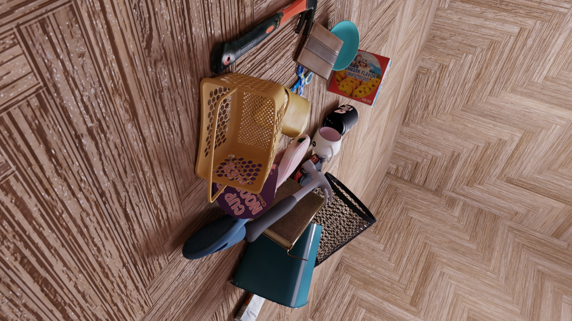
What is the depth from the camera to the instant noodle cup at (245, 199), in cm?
83.7
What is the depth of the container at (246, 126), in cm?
66.9
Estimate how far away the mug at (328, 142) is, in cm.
124.2
